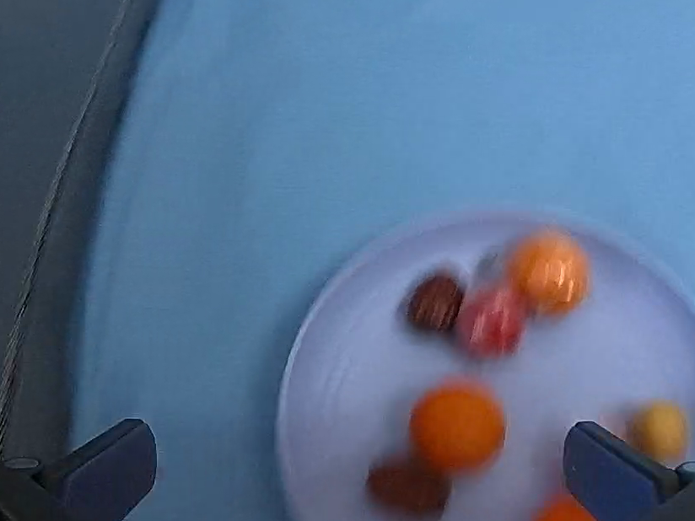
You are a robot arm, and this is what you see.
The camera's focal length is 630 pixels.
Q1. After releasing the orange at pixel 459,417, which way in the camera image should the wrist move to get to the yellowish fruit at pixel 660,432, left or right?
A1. Right.

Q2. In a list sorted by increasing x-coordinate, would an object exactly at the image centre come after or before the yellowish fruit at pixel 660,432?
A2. Before.

